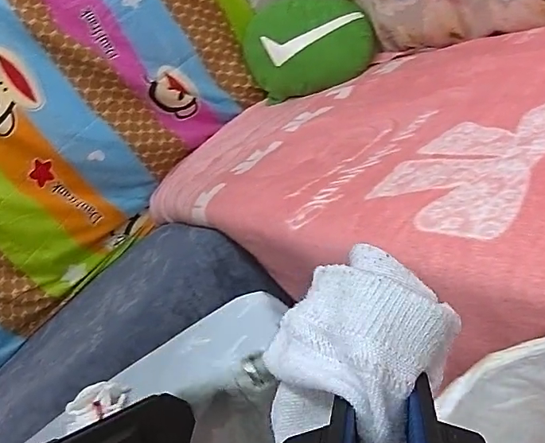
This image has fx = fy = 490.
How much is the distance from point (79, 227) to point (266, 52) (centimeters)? approx 65.7 cm
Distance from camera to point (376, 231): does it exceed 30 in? no
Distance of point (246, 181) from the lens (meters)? 0.904 m.
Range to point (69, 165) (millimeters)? I'd say 1110 mm.
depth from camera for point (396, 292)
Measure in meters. Maybe 0.110 m.
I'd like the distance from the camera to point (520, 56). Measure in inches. 28.5 in or so.
